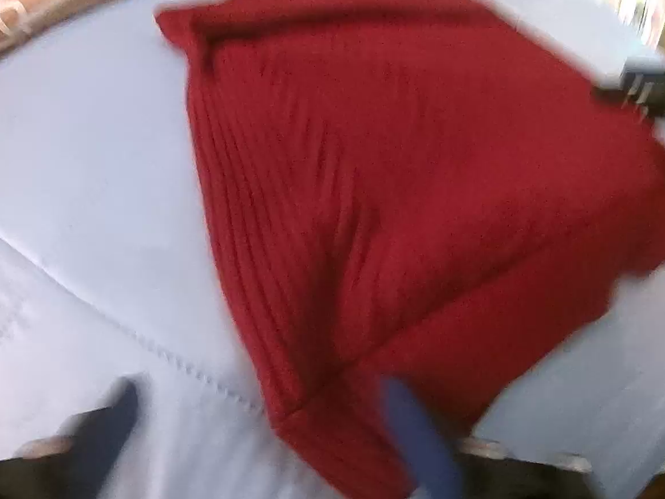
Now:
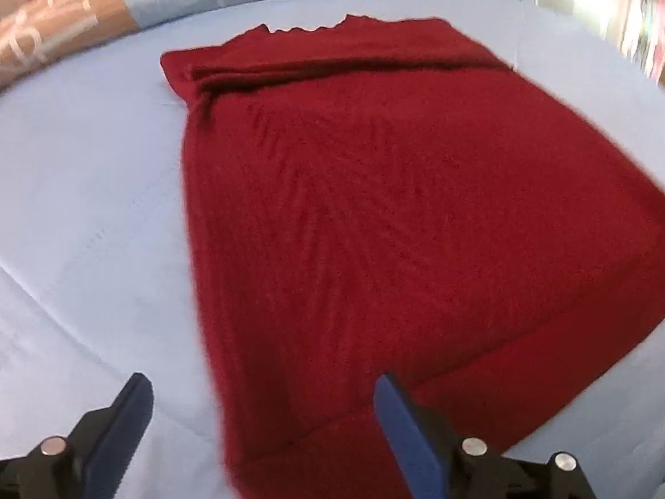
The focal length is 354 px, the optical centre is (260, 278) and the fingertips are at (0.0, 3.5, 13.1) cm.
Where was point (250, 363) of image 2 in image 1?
[276, 307]
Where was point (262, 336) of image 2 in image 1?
[286, 278]
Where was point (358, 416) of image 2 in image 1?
[389, 349]
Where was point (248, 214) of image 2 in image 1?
[260, 155]
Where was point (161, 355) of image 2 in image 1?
[178, 309]
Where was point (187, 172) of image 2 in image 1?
[194, 119]
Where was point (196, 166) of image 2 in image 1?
[202, 113]
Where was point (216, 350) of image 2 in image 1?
[239, 297]
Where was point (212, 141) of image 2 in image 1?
[217, 89]
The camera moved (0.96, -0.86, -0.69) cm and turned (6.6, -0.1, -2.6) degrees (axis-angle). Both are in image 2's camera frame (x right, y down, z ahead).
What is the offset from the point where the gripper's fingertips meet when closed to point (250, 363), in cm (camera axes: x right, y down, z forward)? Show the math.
Match in image 1: (276, 307)
Lens distortion: small
With the camera's turn undone = (276, 307) rotated by (-6.6, 0.1, 2.6) degrees = (275, 349)
Parallax in x = 275 - 250 = 25 px
Pixels from centre = 275 - 260 = 15 px
Depth = (focal length · move right - pixels from centre · move ahead) / parallax = (354 · 0.96 - 15 · (-0.69)) / 25 = (339.84 - (-10.35)) / 25 = 350.19 / 25 = 14.0 cm
Right of the camera = (x - centre x) · depth / focal length = (250 - 260) · 14.0 / 354 = -0.4 cm
Down from the camera = (y - centre y) · depth / focal length = (363 - 278) · 14.0 / 354 = 3.4 cm
Offset = (right, down, depth) - fingertips = (-0.4, 3.4, 14.0) - (0.0, 3.5, 13.1) = (-0.4, -0.1, 0.9) cm
Between the fingers? maybe
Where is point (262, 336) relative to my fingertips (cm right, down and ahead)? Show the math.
Match in image 1: (286, 278)
Lens distortion: small
With the camera's turn undone = (286, 278) rotated by (-6.6, 0.1, 2.6) degrees = (286, 320)
Parallax in x = 286 - 262 = 24 px
Pixels from centre = 286 - 260 = 26 px
Depth = (focal length · move right - pixels from centre · move ahead) / parallax = (354 · 0.96 - 26 · (-0.69)) / 24 = (339.84 - (-17.94)) / 24 = 357.78 / 24 = 14.9 cm
Right of the camera = (x - centre x) · depth / focal length = (262 - 260) · 14.9 / 354 = 0.1 cm
Down from the camera = (y - centre y) · depth / focal length = (336 - 278) · 14.9 / 354 = 2.4 cm
Offset = (right, down, depth) - fingertips = (0.1, 2.4, 14.9) - (0.0, 3.5, 13.1) = (0.1, -1.1, 1.8) cm
Between the fingers? no
